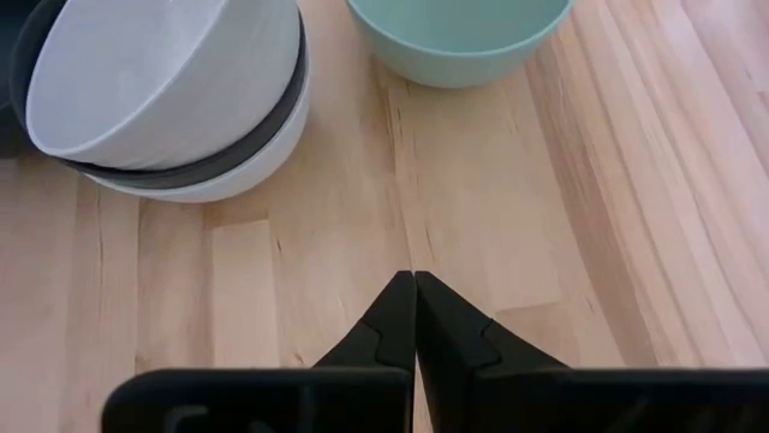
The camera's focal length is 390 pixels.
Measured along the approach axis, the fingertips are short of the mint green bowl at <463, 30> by 0.228 m.
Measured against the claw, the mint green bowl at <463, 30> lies right.
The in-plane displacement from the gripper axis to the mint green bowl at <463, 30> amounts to 0.050 m right and 0.086 m up.
